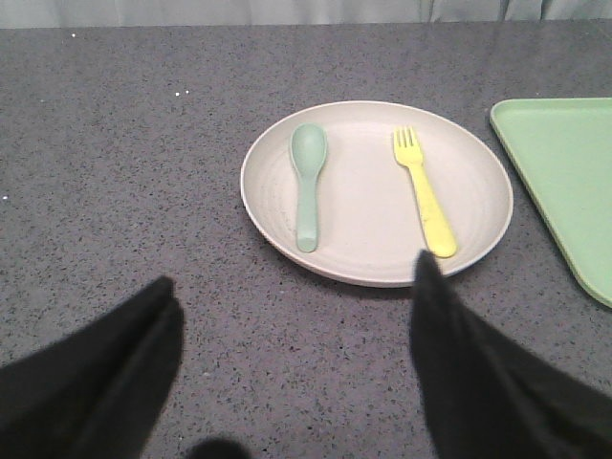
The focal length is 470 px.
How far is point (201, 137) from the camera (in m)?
0.483
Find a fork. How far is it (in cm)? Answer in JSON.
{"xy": [438, 234], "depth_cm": 37.3}
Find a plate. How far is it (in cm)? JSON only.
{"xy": [370, 234], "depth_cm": 39.0}
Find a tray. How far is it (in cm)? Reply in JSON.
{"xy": [556, 139], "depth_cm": 47.7}
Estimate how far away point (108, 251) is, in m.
0.373
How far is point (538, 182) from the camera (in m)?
0.431
